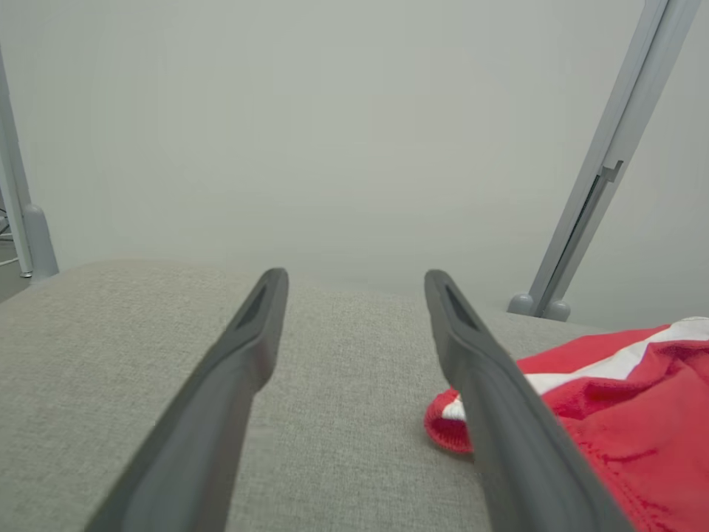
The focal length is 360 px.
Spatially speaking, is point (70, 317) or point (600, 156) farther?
point (600, 156)

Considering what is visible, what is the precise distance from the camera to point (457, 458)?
214 millimetres

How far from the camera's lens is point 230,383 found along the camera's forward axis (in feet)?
0.232

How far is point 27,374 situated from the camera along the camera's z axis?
0.240 metres

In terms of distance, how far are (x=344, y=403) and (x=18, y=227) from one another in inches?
37.71

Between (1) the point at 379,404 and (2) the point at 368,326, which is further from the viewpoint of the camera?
(2) the point at 368,326

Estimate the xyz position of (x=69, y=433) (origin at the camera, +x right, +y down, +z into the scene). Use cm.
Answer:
(-15.8, 9.3, 20.5)

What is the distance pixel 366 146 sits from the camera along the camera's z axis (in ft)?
1.956

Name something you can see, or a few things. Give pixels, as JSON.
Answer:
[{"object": "garment", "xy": [670, 428]}]

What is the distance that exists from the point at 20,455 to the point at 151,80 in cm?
59.3

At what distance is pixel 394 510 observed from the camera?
185 mm

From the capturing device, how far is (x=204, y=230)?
0.709 m

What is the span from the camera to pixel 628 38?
0.479 meters

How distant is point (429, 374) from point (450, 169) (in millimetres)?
415

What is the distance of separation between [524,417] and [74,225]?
0.915 meters

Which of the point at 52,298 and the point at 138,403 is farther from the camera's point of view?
the point at 52,298

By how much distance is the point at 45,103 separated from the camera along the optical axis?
634mm

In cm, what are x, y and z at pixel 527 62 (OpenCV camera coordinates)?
(25.5, -30.0, 51.0)
